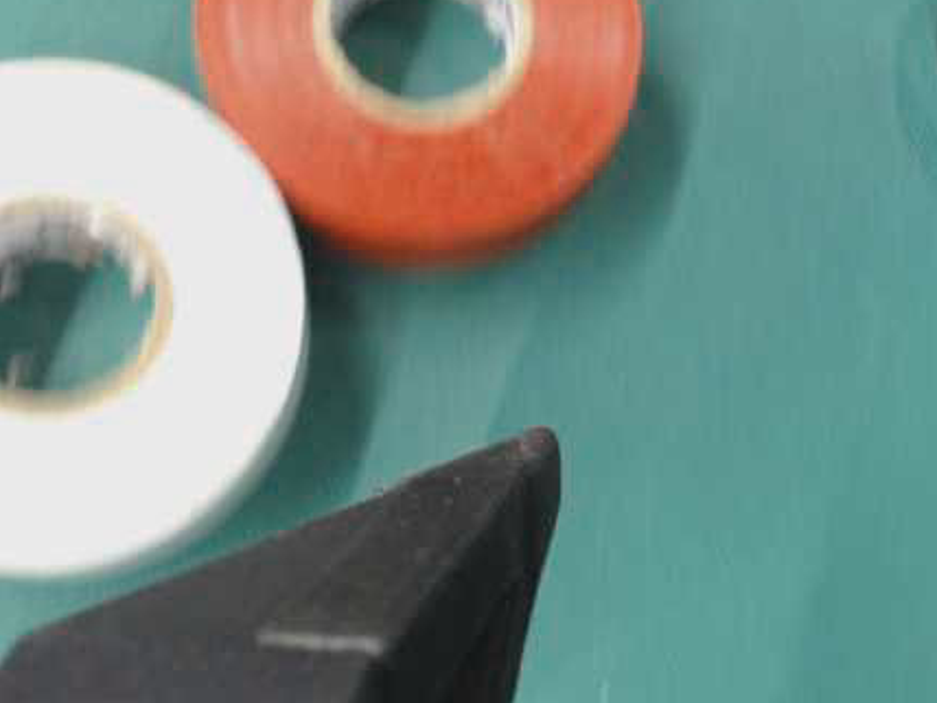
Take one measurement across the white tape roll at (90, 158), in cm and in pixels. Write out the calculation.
Actual size ≈ 7.8 cm
Edges: (134, 75), (134, 559)
Apparent size = 559 - 75 = 484 px
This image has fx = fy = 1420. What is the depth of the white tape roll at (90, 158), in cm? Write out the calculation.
Depth = focal length · actual size / apparent size = 1420 · 7.8 / 484 = 22.9 cm
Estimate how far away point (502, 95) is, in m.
0.240
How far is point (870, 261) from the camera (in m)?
0.266
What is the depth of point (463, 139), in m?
0.236
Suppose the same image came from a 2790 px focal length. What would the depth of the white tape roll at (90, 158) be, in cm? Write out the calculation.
Depth = focal length · actual size / apparent size = 2790 · 7.8 / 484 = 45.0 cm
